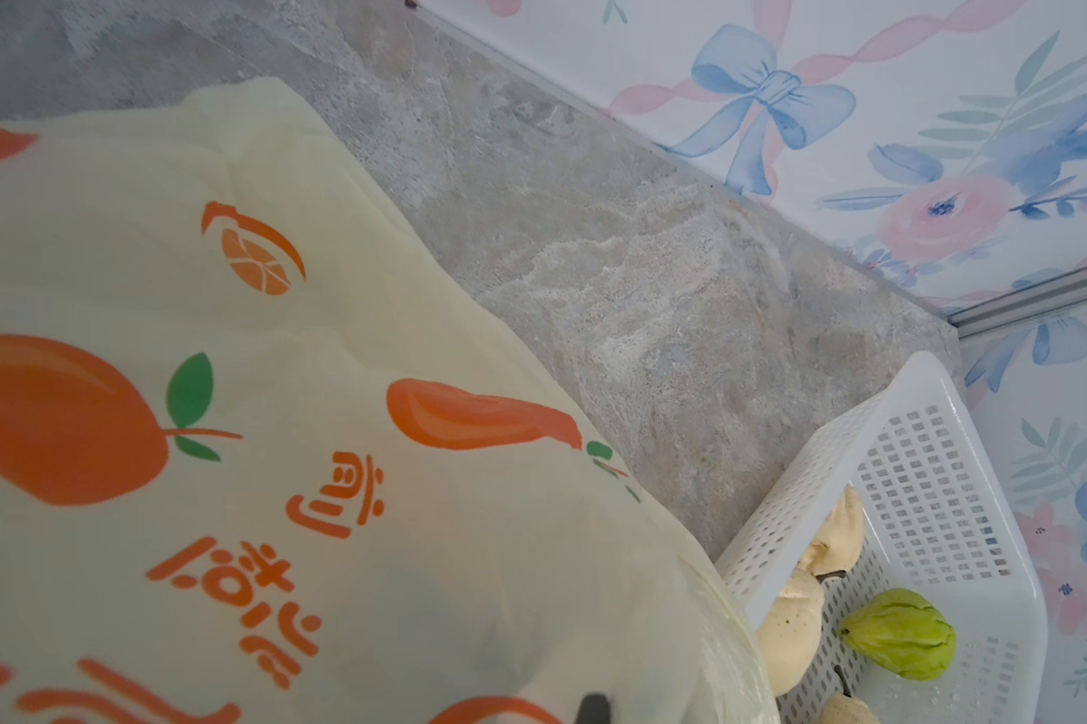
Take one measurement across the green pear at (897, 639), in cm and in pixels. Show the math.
Real size: about 6.3 cm
Opposite edges: (882, 666), (922, 597)
Size in pixels = sqrt((922 - 882)^2 + (666 - 597)^2) = 80 px
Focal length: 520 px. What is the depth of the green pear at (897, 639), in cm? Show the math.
Distance from the camera = focal length * real size / size in pixels = 520 * 6.3 / 80 = 41.0 cm
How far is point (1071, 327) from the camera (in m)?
0.620
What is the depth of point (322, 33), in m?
0.279
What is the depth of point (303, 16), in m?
0.275
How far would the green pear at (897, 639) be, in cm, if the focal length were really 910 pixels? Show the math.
Distance from the camera = focal length * real size / size in pixels = 910 * 6.3 / 80 = 71.7 cm
